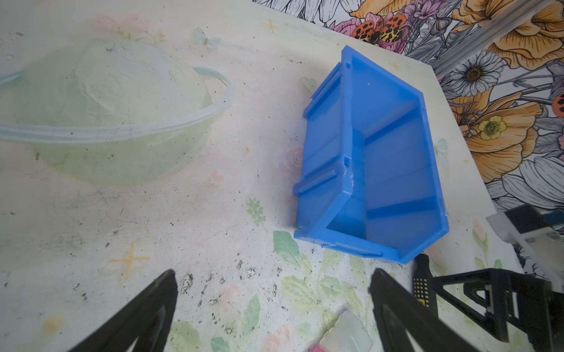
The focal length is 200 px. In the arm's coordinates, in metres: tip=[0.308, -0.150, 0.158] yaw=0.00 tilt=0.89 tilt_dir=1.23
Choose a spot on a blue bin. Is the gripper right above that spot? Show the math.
Blue bin: pixel (371, 207)
Where the gripper would land: (228, 264)
Offset right in the picture ≈ 0.217 m
Offset up in the picture ≈ 0.073 m
Picture right, in the arm's axes = (cos(yaw), sin(yaw)) = (cos(0.00), sin(0.00)) = (1.000, 0.000)
Picture up, in the arm's axes = (-sin(yaw), cos(yaw)) = (0.000, 1.000)
Move = offset right × picture right + offset up × picture up = 0.217 × (1.000, 0.000) + 0.073 × (0.000, 1.000) = (0.217, 0.073) m
Target = tip + move = (0.308, -0.150) + (0.217, 0.073) = (0.525, -0.077) m
Distance to move = √(0.217² + 0.073²) = 0.229 m
Lined up (within 0.02 m)? 0.229 ≥ 0.02, so no
